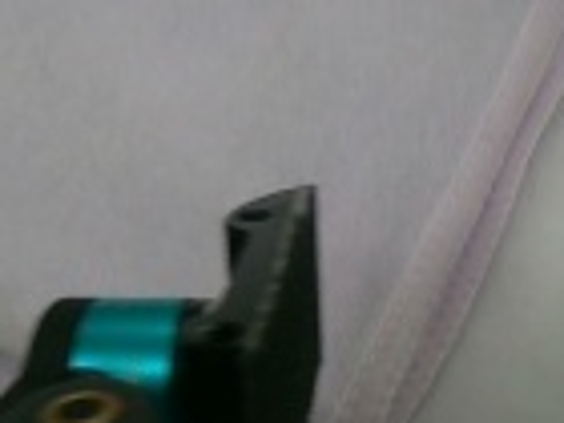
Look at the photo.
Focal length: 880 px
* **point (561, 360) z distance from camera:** 5 inches
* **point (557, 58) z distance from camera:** 6 inches
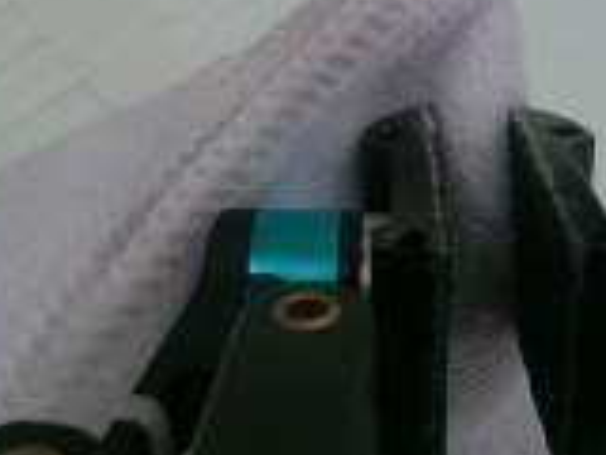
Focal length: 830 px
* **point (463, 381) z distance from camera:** 5 inches
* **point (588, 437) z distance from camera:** 3 inches
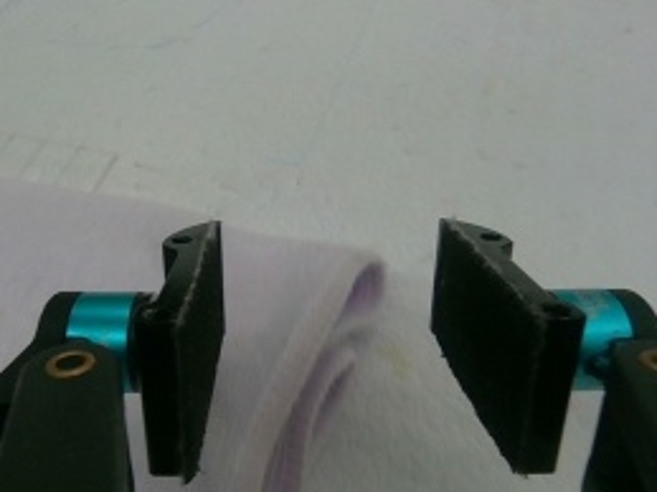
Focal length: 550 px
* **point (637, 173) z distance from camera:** 7 inches
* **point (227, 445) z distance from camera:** 5 inches
